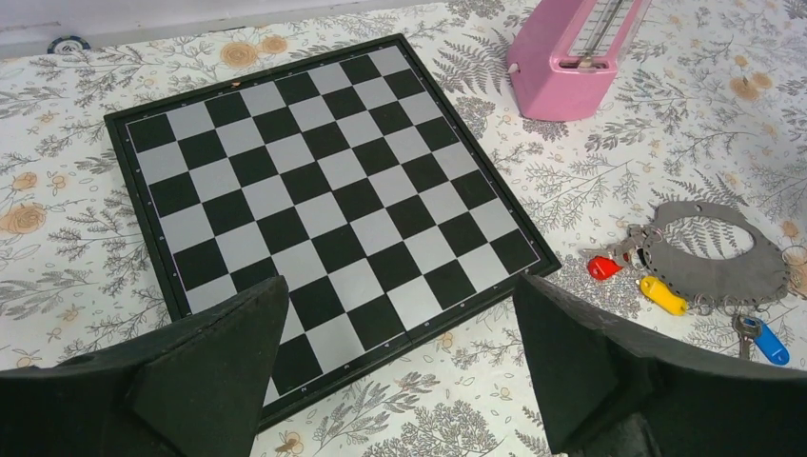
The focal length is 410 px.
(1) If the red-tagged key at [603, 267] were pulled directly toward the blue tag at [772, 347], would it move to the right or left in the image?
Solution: right
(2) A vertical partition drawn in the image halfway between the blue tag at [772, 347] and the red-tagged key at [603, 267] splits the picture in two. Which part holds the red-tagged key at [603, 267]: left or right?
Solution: left
